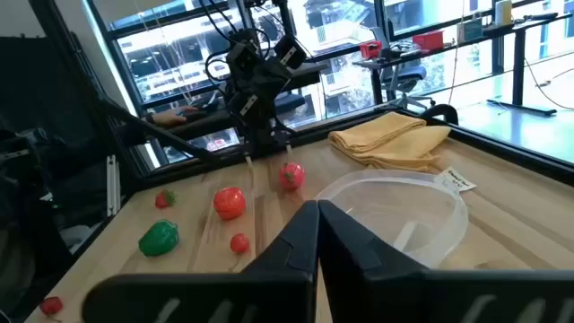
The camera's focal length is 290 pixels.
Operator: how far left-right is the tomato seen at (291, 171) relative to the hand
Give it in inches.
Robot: left by 0.5 inches
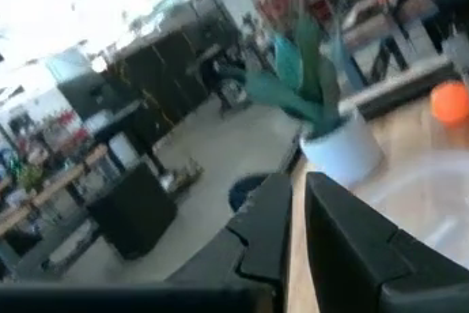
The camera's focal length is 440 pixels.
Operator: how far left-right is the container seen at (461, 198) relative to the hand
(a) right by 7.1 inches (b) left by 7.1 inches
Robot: a
